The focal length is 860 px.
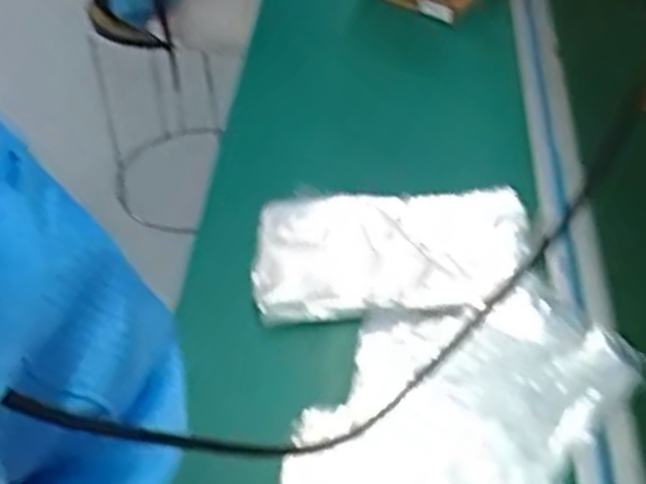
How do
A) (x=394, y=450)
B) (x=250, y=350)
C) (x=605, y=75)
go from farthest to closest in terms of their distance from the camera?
(x=605, y=75) > (x=250, y=350) > (x=394, y=450)

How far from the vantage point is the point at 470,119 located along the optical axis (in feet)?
3.137

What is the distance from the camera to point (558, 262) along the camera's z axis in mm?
677

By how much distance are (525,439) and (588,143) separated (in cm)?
47.9

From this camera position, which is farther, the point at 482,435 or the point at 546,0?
the point at 546,0

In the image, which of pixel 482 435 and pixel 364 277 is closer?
pixel 482 435

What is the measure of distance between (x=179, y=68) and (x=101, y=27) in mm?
174

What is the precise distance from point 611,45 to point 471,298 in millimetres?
369

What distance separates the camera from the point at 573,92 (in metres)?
0.948

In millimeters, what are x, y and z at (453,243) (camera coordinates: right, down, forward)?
(107, 1, 696)

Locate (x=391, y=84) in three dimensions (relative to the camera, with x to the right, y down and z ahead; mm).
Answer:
(87, -197, 1082)

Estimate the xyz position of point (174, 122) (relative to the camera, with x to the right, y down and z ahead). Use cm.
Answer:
(-32.7, -26.4, 194.5)

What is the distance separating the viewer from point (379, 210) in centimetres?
71.2

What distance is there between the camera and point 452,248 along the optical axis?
0.693 metres

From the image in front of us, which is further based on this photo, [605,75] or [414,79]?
[414,79]

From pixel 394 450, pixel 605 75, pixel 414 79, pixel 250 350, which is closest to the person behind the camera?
pixel 394 450

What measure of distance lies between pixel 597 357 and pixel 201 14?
3.818 ft

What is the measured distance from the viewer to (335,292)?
67.5 centimetres

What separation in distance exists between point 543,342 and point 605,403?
0.063 metres

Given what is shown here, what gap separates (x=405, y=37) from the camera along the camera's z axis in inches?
41.83

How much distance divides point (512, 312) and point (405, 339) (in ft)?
0.276

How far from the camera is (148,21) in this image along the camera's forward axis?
5.010ft

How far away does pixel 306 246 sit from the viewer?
700 mm
